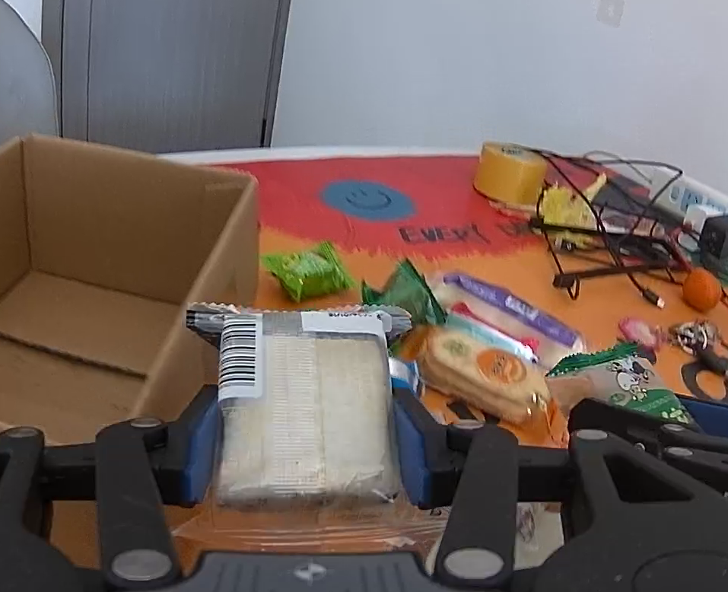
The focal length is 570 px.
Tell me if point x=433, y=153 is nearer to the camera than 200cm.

Yes

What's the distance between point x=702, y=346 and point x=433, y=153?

It's about 422mm.

